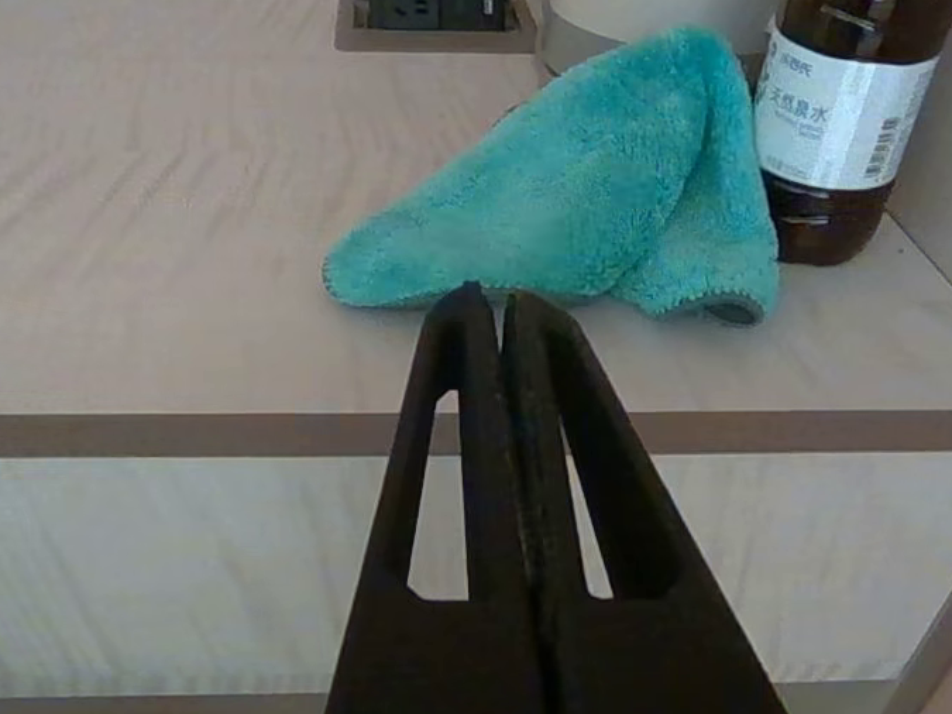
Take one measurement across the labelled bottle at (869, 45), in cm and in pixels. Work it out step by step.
Actual size ≈ 5.6 cm
Endpoints: (776, 20), (935, 64)
Size in the image = √((935 − 776)² + (64 − 20)²) = 165 px
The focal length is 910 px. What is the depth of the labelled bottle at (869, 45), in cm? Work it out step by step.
Depth = focal length × actual size / size in the image = 910 × 5.6 / 165 = 30.9 cm
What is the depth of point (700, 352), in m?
0.324
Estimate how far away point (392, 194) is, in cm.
42.9
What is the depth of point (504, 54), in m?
0.573
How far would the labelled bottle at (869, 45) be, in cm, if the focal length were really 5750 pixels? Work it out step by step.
Depth = focal length × actual size / size in the image = 5750 × 5.6 / 165 = 195.2 cm
